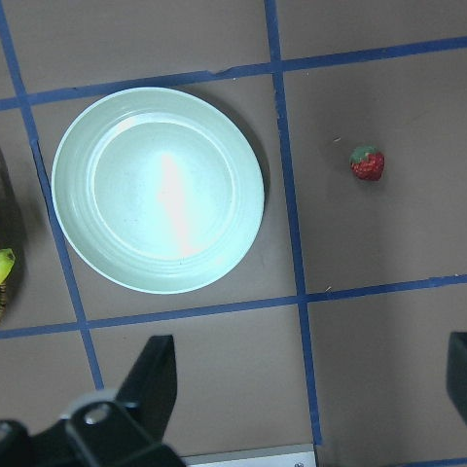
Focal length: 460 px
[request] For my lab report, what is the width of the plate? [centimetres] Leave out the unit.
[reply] 19.6
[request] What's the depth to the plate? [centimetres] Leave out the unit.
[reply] 44.3
